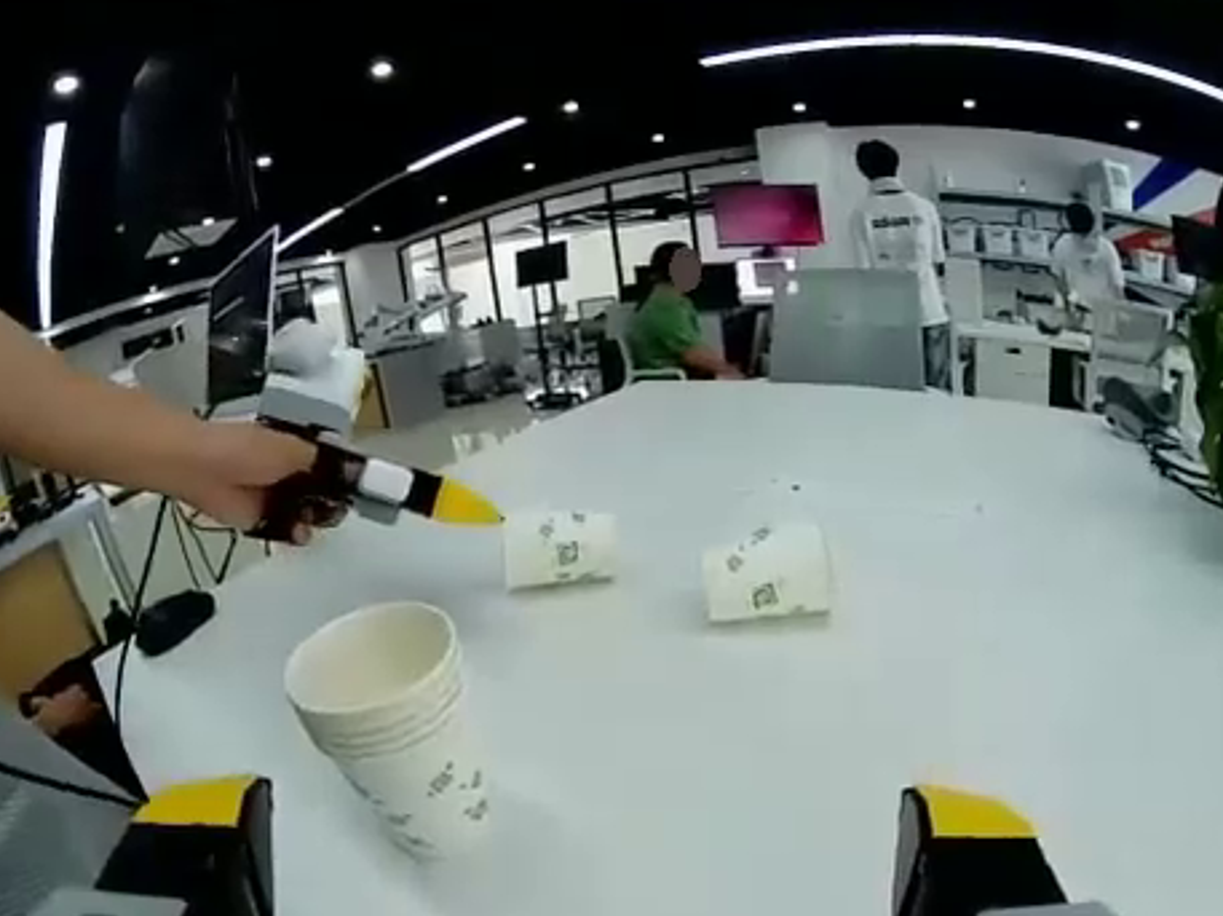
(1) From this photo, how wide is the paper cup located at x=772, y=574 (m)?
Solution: Looks like 0.055 m.
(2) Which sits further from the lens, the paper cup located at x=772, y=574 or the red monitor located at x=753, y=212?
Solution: Looks like the red monitor.
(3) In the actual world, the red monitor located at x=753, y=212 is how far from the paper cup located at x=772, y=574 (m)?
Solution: roughly 2.960 m
